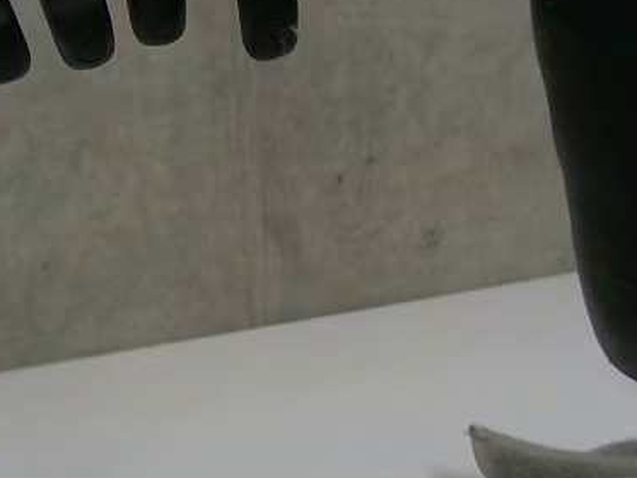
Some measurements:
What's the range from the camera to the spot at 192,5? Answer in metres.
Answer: About 0.632 meters.
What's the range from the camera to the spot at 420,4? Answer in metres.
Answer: About 0.719 meters.
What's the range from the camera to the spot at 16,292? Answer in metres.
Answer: About 0.625 meters.
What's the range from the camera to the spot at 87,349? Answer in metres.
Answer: About 0.660 meters.
